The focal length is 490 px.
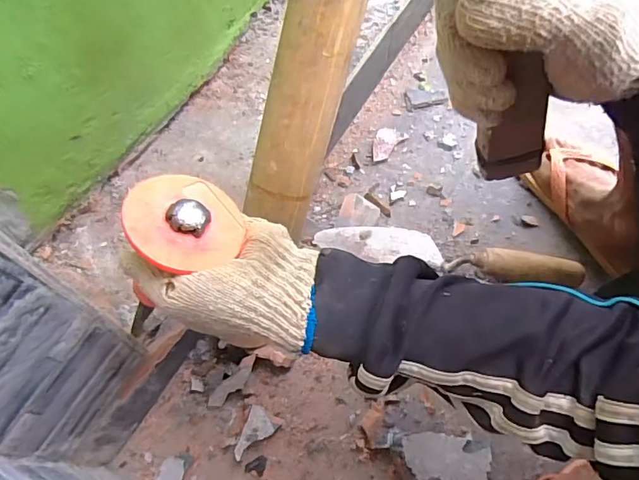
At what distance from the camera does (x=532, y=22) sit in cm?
20.1

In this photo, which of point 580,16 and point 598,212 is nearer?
point 580,16

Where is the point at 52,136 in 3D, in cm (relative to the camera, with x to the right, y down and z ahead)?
(-22.1, -8.6, 40.6)

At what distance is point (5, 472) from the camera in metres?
0.27

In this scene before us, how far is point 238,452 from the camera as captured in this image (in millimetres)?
470

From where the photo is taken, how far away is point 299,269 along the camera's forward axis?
30.1 centimetres

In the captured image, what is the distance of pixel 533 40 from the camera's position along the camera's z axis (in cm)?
20.6

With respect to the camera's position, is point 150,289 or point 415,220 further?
point 415,220

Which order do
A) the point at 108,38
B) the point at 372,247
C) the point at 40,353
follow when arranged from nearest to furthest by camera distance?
the point at 40,353
the point at 108,38
the point at 372,247

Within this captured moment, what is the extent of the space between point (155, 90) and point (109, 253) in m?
0.17

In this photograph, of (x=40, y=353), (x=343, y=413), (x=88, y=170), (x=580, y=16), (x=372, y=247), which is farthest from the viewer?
(x=372, y=247)

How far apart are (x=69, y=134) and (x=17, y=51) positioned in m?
0.09

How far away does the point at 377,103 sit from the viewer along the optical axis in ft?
2.23

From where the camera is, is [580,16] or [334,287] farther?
[334,287]

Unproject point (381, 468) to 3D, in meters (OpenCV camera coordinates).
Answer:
(0.060, 0.222, 0.478)

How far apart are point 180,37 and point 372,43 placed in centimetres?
23.9

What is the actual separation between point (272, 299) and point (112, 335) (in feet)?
0.45

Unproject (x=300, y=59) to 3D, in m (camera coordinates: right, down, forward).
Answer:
(-0.014, -0.132, 0.359)

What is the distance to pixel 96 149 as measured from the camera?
456mm

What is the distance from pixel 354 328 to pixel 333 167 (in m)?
0.37

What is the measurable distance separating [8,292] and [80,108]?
0.23 m

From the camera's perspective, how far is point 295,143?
390mm

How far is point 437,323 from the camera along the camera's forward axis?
28.2cm
